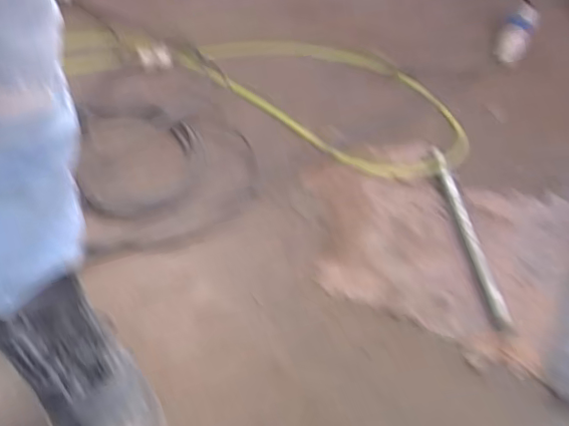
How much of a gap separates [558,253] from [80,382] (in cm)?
66.8

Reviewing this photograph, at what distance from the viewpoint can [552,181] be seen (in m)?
1.043

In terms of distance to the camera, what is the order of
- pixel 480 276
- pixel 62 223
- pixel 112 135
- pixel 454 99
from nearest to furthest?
1. pixel 62 223
2. pixel 480 276
3. pixel 112 135
4. pixel 454 99

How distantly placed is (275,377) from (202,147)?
0.398 meters

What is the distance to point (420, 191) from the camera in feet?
3.013

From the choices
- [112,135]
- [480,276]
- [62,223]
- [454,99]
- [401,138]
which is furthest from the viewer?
[454,99]

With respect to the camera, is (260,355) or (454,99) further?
(454,99)

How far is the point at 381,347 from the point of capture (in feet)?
2.434

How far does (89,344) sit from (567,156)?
2.882 feet

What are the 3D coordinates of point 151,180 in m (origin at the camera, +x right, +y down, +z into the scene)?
(-0.209, -0.050, 0.873)

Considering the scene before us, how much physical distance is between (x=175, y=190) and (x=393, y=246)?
334 millimetres

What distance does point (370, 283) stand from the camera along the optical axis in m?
0.796

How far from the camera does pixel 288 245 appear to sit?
0.829 m

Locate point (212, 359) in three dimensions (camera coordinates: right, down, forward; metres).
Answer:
(-0.090, 0.178, 0.711)

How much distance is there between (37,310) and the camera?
0.548m

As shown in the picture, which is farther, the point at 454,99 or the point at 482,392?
the point at 454,99

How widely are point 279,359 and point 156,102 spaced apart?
51.1 centimetres

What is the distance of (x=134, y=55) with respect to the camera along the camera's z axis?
103.9 cm

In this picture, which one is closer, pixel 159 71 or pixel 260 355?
pixel 260 355

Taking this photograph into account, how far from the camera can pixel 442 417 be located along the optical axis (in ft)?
2.285

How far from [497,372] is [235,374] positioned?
0.318 m

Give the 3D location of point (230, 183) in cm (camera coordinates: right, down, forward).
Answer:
(-8.6, -4.6, 88.7)

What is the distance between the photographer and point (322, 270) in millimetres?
807
